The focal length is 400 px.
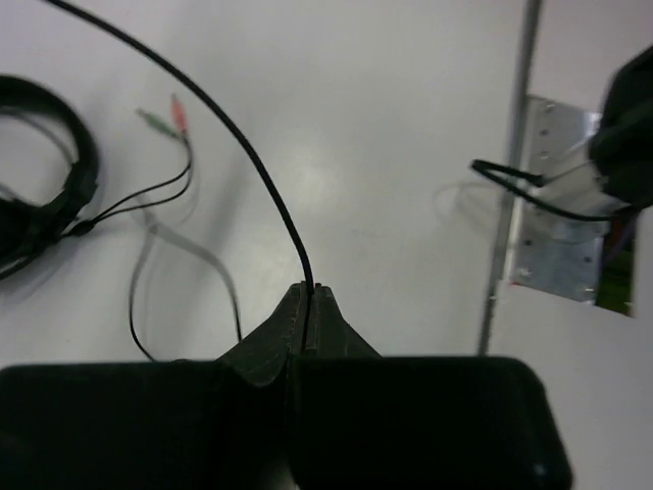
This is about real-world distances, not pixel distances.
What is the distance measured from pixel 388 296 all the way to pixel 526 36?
1.109 ft

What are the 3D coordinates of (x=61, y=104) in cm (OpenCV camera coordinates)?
(-23.4, -12.2, 34.4)

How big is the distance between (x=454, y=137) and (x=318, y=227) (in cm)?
16.9

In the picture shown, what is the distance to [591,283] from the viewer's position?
1.233 ft

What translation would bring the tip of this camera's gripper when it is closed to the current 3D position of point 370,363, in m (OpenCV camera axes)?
(0.010, -0.008, -0.114)

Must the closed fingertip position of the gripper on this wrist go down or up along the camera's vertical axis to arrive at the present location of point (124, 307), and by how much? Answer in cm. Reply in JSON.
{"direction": "down", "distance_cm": 3.5}

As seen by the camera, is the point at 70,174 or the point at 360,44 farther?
the point at 360,44

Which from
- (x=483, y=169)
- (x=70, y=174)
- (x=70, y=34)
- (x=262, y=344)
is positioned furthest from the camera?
(x=70, y=34)

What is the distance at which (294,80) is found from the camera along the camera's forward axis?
1.329 ft

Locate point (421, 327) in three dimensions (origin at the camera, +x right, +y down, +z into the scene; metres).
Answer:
(0.082, 0.073, 0.358)

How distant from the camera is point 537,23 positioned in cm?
44.3

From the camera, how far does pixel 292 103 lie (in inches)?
15.69

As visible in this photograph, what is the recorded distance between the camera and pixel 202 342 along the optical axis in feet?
1.11

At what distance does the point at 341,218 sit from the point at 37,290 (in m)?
0.27

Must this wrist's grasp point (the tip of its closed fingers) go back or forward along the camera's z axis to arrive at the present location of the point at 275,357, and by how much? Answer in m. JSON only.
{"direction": "back", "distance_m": 0.068}

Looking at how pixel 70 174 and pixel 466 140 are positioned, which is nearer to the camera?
pixel 70 174

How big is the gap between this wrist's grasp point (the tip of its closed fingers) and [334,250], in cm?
21.9

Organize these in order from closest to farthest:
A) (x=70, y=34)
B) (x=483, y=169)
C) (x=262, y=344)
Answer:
1. (x=262, y=344)
2. (x=483, y=169)
3. (x=70, y=34)

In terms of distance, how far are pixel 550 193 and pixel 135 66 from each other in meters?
0.42

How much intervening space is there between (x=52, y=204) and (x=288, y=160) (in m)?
0.20

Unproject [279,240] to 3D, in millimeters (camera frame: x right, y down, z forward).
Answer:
(-47, -5, 365)

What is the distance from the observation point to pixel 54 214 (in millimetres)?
311

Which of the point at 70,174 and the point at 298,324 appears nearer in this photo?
the point at 298,324

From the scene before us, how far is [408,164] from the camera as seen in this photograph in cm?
39.4

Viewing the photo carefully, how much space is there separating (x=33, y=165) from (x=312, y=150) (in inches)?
10.12

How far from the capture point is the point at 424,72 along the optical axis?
0.42m

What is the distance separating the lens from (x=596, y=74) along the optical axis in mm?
432
